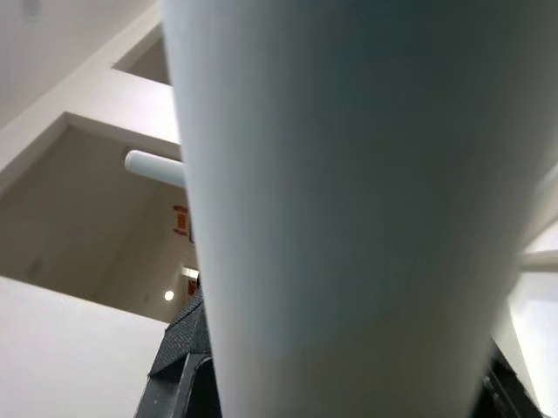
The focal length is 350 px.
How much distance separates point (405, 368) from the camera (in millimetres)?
57

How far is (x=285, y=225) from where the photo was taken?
1.95 inches

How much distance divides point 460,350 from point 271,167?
0.044 metres

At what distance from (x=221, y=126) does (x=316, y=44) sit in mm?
17

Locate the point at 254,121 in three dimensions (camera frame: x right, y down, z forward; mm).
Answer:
(-4, -11, 47)

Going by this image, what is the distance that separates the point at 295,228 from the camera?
49 mm

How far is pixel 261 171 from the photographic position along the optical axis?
48mm

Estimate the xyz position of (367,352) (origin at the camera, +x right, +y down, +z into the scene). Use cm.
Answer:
(1.4, 2.3, 5.5)

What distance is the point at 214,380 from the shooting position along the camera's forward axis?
6.4 cm

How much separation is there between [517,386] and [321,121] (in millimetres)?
60

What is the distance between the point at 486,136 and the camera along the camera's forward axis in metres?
0.044

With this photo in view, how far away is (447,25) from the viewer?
0.039 metres

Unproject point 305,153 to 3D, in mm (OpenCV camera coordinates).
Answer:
(3, -7, 45)

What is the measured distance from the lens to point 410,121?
1.68 inches

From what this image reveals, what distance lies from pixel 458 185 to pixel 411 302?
1.8 centimetres

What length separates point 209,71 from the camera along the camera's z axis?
4.9 centimetres
